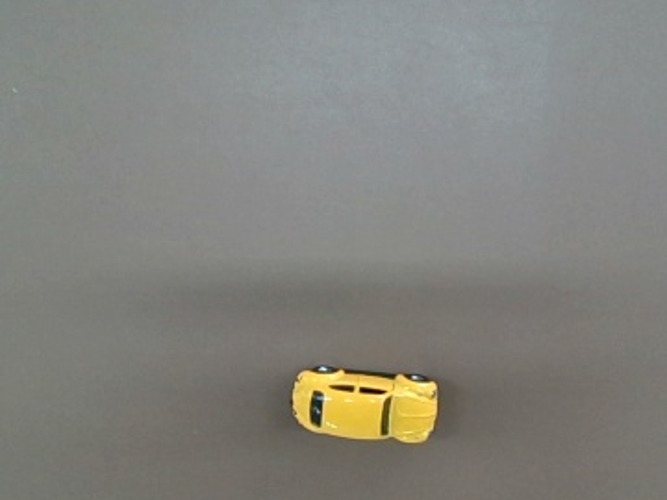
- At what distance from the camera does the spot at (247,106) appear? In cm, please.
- 51.6 centimetres.
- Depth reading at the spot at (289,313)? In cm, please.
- 53.4 centimetres.
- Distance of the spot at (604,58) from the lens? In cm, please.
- 49.4 centimetres.
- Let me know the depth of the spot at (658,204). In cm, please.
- 50.4 centimetres.
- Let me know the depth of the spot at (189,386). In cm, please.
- 54.6 centimetres.
